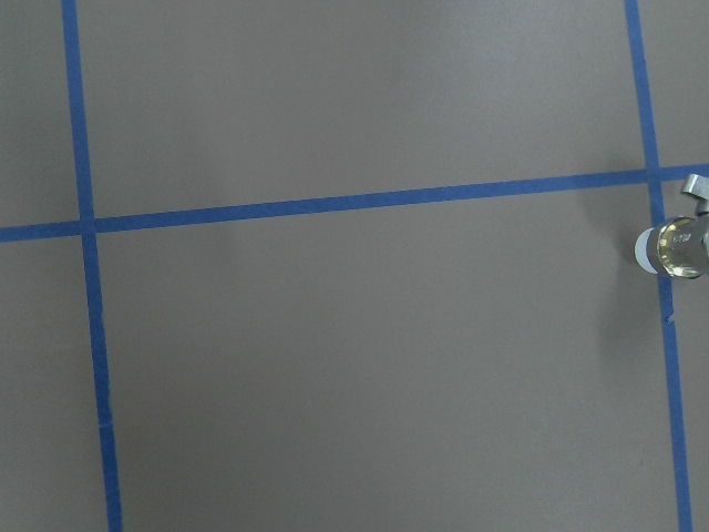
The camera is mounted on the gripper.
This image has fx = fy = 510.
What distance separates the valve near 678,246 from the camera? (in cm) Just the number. 32.3
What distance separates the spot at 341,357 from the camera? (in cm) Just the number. 36.4
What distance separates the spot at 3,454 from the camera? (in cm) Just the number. 35.6
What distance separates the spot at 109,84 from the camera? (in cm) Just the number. 35.9
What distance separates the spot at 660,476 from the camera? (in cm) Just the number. 37.0
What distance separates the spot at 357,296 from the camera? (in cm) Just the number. 36.4
